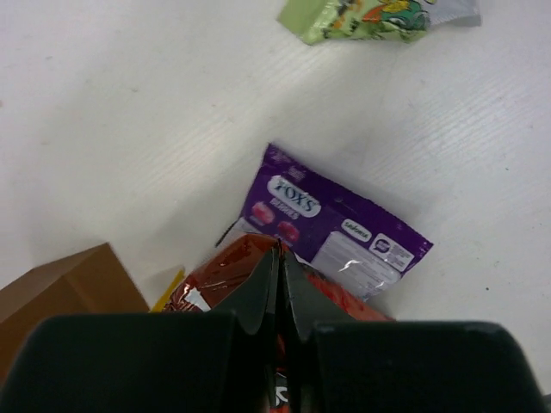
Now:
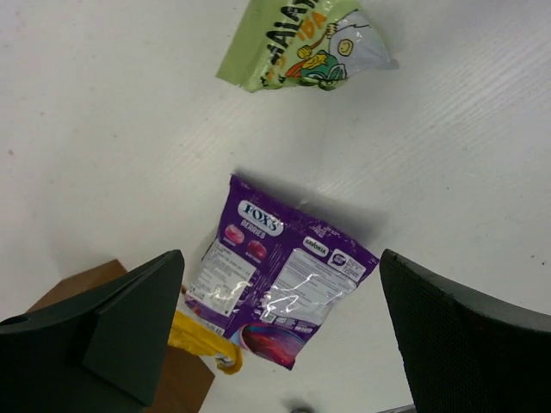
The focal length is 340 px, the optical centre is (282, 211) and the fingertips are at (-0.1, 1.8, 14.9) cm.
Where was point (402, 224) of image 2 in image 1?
[451, 210]
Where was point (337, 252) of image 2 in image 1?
[380, 237]
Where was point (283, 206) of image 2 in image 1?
[325, 180]
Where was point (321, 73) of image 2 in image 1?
[404, 18]
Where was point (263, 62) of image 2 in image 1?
[328, 12]
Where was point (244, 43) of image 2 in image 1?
out of view
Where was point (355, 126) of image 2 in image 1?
[417, 92]
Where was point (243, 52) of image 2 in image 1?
[306, 1]
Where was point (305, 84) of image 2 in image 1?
[381, 32]
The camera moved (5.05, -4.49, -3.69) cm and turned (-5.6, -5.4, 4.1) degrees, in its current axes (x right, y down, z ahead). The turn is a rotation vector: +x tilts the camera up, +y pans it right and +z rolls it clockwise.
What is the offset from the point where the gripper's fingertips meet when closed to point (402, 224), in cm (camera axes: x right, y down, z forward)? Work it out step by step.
In image 1: (451, 210)
Lens distortion: small
With the camera's turn undone = (451, 210) rotated by (5.6, 5.4, -4.1) degrees = (493, 162)
Shift in x = 493 - 402 = 91 px
Pixels from centre = 493 - 282 = 211 px
Depth = (focal length * move right - pixels from centre * move ahead) / shift = (340 * 5.05 - 211 * (-3.69)) / 91 = (1717 - (-778.59)) / 91 = 2495.59 / 91 = 27.4 cm
Right of the camera = (x - centre x) * depth / focal length = (402 - 282) * 27.4 / 340 = 9.7 cm
Down from the camera = (y - centre y) * depth / focal length = (224 - 211) * 27.4 / 340 = 1.0 cm
From the fingertips = (right, down, depth) - fingertips = (9.7, 1.0, 27.4) - (-0.1, 1.8, 14.9) = (9.8, -0.8, 12.5) cm
Is that point where the fingertips would close? no
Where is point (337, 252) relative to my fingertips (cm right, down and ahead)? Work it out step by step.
In image 1: (380, 237)
Lens distortion: small
With the camera's turn undone = (380, 237) rotated by (5.6, 5.4, -4.1) degrees = (416, 196)
Shift in x = 416 - 337 = 79 px
Pixels from centre = 416 - 282 = 134 px
Depth = (focal length * move right - pixels from centre * move ahead) / shift = (340 * 5.05 - 134 * (-3.69)) / 79 = (1717 - (-494.46)) / 79 = 2211.46 / 79 = 28.0 cm
Right of the camera = (x - centre x) * depth / focal length = (337 - 282) * 28.0 / 340 = 4.5 cm
Down from the camera = (y - centre y) * depth / focal length = (252 - 211) * 28.0 / 340 = 3.4 cm
From the fingertips = (right, down, depth) - fingertips = (4.5, 3.4, 28.0) - (-0.1, 1.8, 14.9) = (4.6, 1.6, 13.1) cm
Is that point where the fingertips would close? no
